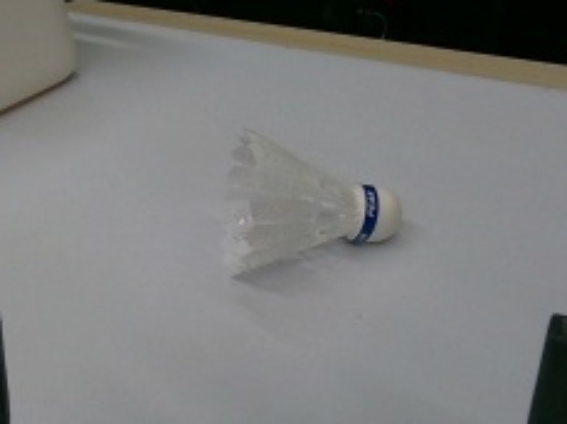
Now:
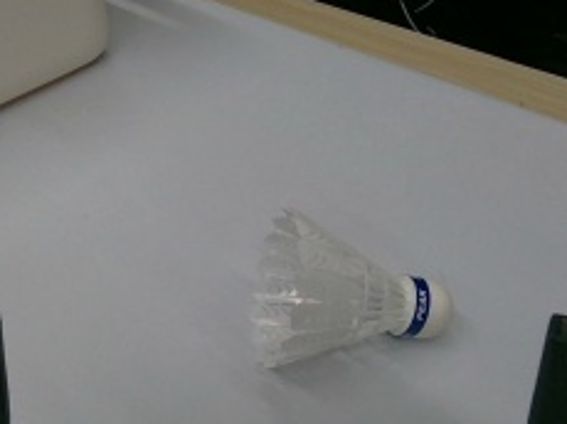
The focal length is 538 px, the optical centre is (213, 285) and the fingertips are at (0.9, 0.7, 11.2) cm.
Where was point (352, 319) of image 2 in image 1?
[309, 223]
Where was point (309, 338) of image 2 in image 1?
[271, 245]
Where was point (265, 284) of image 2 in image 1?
[230, 217]
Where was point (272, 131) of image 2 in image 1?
[231, 113]
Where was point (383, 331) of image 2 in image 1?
[340, 236]
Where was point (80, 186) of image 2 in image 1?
[60, 172]
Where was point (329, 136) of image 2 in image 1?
[283, 111]
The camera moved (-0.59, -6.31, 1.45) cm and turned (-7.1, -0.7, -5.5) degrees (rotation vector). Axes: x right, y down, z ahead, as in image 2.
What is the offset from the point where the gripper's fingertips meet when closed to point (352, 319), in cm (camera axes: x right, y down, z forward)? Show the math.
Same point in image 1: (309, 223)
Lens distortion: small
Without the rotation = (309, 223) rotated by (7.1, 0.7, 5.5) degrees = (327, 164)
Shift in y = 164 - 319 = -155 px
Pixels from centre = 164 - 285 = -121 px
Depth = (focal length * move down - pixels from centre * move ahead) / shift = (538 * (-6.31) - (-121) * 1.45) / (-155) = (-3394.78 - (-175.45)) / (-155) = -3219.33 / (-155) = 20.8 cm
Right of the camera = (x - centre x) * depth / focal length = (352 - 213) * 20.8 / 538 = 5.4 cm
Down from the camera = (y - centre y) * depth / focal length = (319 - 285) * 20.8 / 538 = 1.3 cm
Offset = (right, down, depth) - fingertips = (5.4, 1.3, 20.8) - (0.9, 0.7, 11.2) = (4.5, 0.6, 9.6) cm
Between the fingers? no
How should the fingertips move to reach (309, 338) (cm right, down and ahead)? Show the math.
Same point in image 1: (271, 245)
Lens distortion: small
Without the rotation = (271, 245) rotated by (7.1, 0.7, 5.5) degrees = (286, 183)
Shift in y = 183 - 338 = -155 px
Pixels from centre = 183 - 285 = -102 px
Depth = (focal length * move down - pixels from centre * move ahead) / shift = (538 * (-6.31) - (-102) * 1.45) / (-155) = (-3394.78 - (-147.9)) / (-155) = -3246.88 / (-155) = 20.9 cm
Right of the camera = (x - centre x) * depth / focal length = (309 - 213) * 20.9 / 538 = 3.7 cm
Down from the camera = (y - centre y) * depth / focal length = (338 - 285) * 20.9 / 538 = 2.1 cm
Offset = (right, down, depth) - fingertips = (3.7, 2.1, 20.9) - (0.9, 0.7, 11.2) = (2.8, 1.4, 9.7) cm
Between the fingers? no
